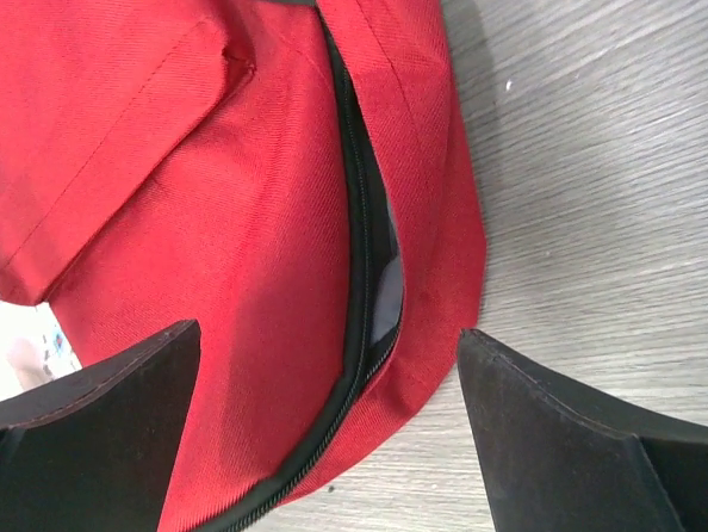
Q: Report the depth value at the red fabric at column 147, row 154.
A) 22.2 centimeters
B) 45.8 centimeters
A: A
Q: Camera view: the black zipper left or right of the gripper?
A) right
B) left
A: A
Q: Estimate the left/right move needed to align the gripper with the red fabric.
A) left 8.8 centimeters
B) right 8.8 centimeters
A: A
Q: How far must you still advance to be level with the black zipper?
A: 0.8 centimeters
